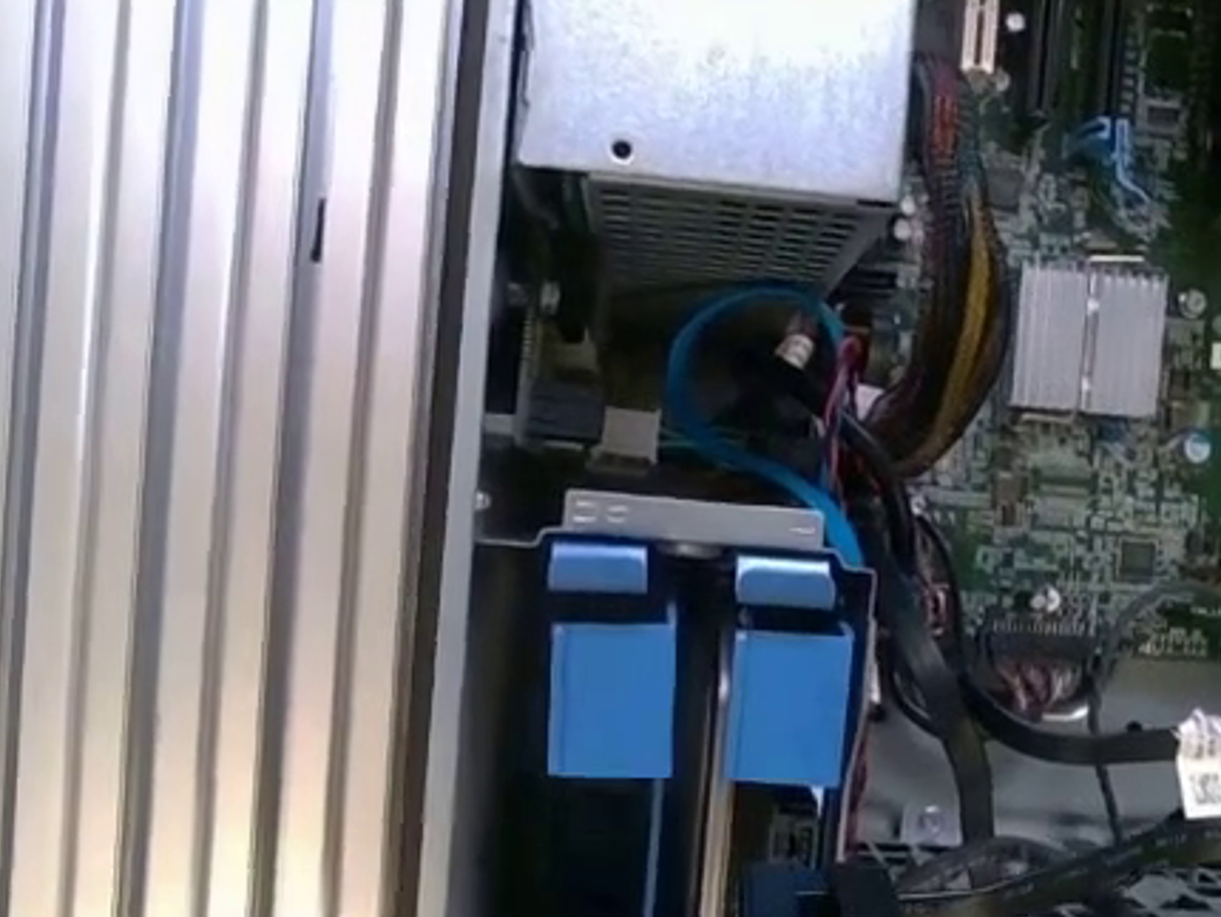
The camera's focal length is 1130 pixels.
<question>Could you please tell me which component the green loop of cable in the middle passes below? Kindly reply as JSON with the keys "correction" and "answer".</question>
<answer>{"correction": "The looped cable in the middle is blue, not green.", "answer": "It loops just below the metal box with the perforated end."}</answer>
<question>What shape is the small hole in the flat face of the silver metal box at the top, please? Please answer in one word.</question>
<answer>Round</answer>
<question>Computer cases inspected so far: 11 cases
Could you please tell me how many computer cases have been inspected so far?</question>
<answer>11 cases</answer>
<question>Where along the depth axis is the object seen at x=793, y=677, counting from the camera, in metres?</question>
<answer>about 0.192 m</answer>
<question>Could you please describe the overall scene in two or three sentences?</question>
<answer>The photo looks down into an open computer case, with a metal box with a perforated end near the top and a green circuit board on the right. Bundles of cables run through the middle and lower right, near a drive bay area with blue parts. A ridged, silvery metal surface fills the left side.</answer>
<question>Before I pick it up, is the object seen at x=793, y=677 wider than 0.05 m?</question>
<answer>no</answer>
